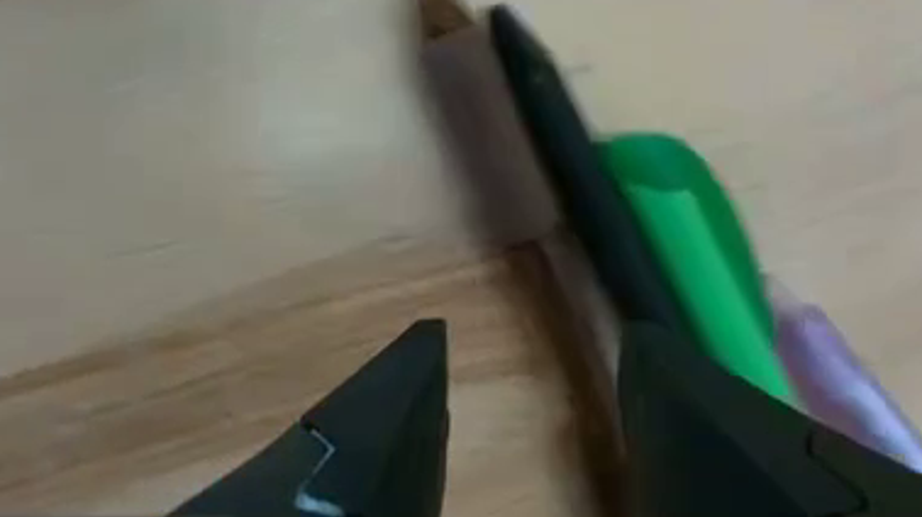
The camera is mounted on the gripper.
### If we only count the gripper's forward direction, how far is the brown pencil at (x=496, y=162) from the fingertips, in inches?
Approx. 1.6 in

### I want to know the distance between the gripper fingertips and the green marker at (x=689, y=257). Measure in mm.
Approx. 49 mm

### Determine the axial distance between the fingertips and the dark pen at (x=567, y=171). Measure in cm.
Approx. 3.6 cm

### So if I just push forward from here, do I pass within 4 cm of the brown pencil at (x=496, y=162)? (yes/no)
Yes

